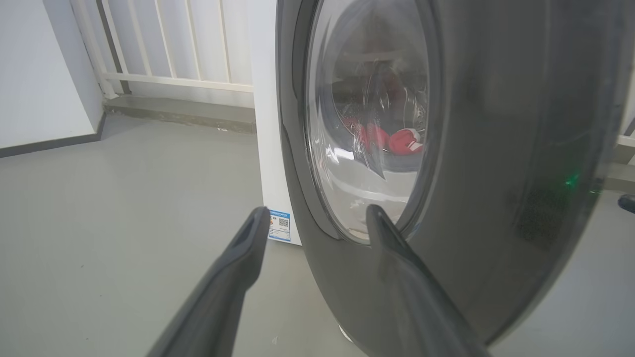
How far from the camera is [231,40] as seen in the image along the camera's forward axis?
4.094ft

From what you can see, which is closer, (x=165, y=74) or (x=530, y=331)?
(x=530, y=331)

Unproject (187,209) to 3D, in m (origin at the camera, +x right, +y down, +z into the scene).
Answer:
(-0.460, 0.063, 0.849)

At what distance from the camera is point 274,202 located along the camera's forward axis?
0.629m

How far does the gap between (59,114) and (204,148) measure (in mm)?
755

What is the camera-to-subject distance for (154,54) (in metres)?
1.401

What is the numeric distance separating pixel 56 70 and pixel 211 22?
2.545 feet

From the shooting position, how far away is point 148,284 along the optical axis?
603mm

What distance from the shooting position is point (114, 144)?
1.276 metres

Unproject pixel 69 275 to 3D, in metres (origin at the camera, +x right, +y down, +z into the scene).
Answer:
(-0.654, 0.220, 0.607)

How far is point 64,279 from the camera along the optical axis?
0.597 meters

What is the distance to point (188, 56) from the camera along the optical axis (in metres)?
1.358

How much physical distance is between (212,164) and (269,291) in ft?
2.437

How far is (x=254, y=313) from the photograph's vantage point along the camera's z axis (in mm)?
555

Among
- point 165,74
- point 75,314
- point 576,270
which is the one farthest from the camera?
point 165,74

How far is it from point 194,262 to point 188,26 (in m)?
1.284

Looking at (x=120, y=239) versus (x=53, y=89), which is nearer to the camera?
(x=120, y=239)

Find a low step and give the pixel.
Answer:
(178, 109)
